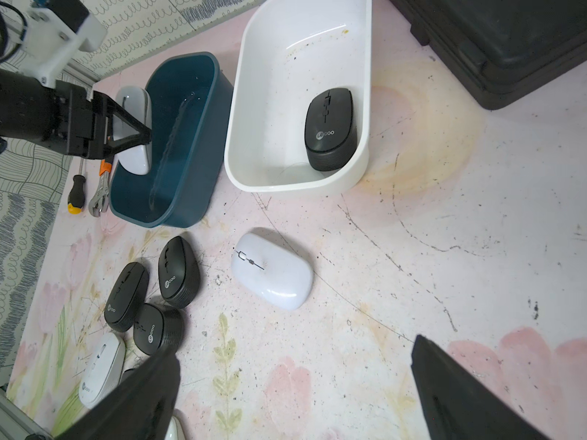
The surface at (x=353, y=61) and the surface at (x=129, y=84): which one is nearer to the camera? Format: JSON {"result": "surface at (x=353, y=61)"}
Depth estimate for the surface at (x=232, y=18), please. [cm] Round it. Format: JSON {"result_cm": 45}
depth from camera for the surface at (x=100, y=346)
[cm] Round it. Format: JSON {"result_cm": 38}
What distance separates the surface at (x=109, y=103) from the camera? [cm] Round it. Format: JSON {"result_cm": 26}
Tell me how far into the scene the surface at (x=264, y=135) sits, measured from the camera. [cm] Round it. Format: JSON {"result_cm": 34}
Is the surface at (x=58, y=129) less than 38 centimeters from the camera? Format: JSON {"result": true}
